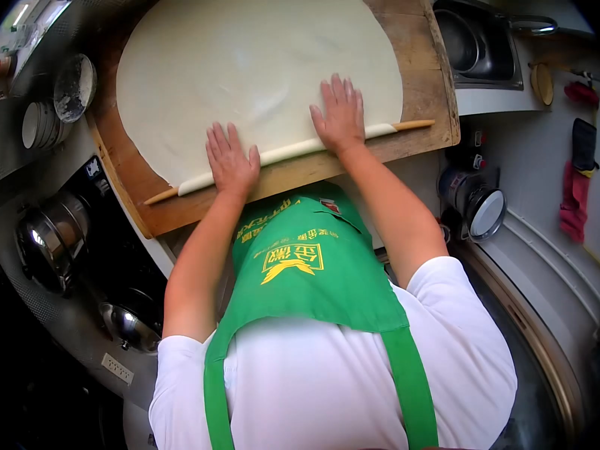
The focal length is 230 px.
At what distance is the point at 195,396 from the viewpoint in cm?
17.0

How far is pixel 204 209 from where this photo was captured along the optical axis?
554 millimetres

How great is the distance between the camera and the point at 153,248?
67.6 centimetres

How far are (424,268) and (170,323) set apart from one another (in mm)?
364

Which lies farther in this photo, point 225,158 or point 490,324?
point 225,158

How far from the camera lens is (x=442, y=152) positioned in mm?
1298

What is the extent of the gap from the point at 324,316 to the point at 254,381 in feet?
0.301

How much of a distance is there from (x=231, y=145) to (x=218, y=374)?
434mm

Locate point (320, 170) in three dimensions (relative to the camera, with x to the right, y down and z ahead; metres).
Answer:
(0.049, -0.131, 0.546)

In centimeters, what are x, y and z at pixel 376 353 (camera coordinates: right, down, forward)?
(6.8, 11.4, 17.5)

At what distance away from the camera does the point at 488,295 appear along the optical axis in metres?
1.053

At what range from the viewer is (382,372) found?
159mm

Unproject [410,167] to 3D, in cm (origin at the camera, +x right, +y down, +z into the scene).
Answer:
(76.5, -39.4, 144.3)

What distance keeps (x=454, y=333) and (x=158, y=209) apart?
67.8cm

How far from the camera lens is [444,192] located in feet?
4.460

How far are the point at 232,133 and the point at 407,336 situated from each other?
0.484 meters

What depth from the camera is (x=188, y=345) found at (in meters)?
0.243

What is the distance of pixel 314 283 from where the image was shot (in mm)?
255

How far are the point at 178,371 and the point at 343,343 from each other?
187 mm
